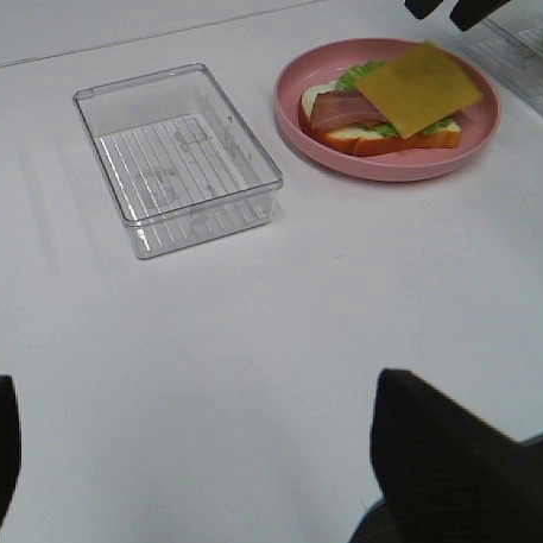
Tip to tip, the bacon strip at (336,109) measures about 5.7 centimetres.
